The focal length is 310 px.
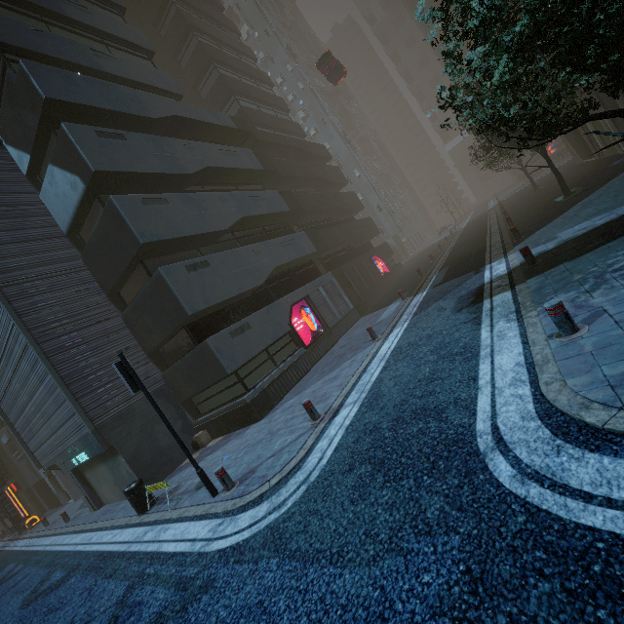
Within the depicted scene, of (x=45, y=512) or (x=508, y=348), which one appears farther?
(x=45, y=512)

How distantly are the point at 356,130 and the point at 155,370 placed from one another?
216 ft

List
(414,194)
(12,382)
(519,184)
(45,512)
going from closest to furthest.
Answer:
(12,382) → (45,512) → (519,184) → (414,194)

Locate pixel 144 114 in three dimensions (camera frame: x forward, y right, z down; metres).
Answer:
(13.93, -7.47, -8.81)

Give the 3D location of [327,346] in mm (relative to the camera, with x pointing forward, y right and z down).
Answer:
(15789, 765, 1752)

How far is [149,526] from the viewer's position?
27.2 ft

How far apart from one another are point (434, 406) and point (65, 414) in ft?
43.4

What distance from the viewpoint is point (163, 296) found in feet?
37.5

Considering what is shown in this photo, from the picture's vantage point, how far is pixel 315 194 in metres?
24.5

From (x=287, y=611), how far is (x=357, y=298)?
17.9m

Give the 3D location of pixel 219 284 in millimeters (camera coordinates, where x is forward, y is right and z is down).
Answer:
(12617, -3726, -1124)

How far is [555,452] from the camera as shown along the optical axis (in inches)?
124

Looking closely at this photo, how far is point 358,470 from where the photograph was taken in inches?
193

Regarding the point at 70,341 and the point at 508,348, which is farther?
the point at 70,341

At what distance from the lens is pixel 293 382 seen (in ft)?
42.8

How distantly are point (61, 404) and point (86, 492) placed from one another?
5294 millimetres

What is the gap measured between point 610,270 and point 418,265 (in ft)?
73.6

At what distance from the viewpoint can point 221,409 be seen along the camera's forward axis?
39.7 feet

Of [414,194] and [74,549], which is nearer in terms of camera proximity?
[74,549]

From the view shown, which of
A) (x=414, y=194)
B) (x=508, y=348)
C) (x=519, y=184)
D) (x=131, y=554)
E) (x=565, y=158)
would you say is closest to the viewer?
(x=508, y=348)

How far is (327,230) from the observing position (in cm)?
2306

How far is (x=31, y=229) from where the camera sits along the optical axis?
12.3m

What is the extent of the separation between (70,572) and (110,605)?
4.62 metres
